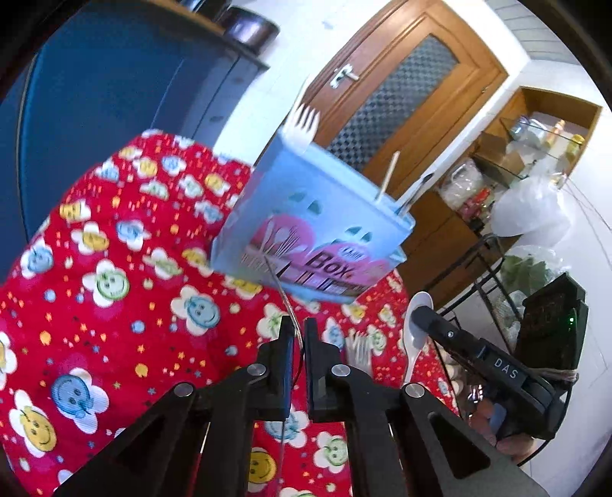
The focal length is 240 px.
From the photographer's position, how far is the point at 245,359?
0.562 feet

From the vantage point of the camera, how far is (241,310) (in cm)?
19.0

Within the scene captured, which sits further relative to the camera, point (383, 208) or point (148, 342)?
point (383, 208)

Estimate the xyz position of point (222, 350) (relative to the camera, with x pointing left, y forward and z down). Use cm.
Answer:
(5.9, 16.4, 6.7)

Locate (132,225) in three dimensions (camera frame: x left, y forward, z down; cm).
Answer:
(16.2, 18.2, -3.5)

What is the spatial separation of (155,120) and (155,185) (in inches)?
20.56

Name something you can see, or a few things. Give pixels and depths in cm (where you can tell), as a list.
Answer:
- white plastic fork [302, 122]: 18.3 cm
- cloth [248, 344]: 18.2 cm
- light blue utensil box [313, 225]: 18.8 cm
- red smiley tablecloth [114, 286]: 13.1 cm
- wooden door [402, 99]: 102.8 cm
- thin metal utensil [284, 295]

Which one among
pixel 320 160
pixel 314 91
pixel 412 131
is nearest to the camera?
pixel 320 160

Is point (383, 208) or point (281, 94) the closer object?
point (383, 208)

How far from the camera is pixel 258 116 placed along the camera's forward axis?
3.843 ft

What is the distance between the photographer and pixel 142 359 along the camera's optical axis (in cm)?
11.9

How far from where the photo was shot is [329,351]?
95 mm

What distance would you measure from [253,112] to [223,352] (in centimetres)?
138.5

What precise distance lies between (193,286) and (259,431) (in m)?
0.12

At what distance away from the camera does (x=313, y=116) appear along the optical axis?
0.19 m

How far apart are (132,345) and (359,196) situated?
7.69 inches

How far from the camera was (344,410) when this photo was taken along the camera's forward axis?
0.214 ft

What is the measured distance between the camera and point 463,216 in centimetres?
94.5
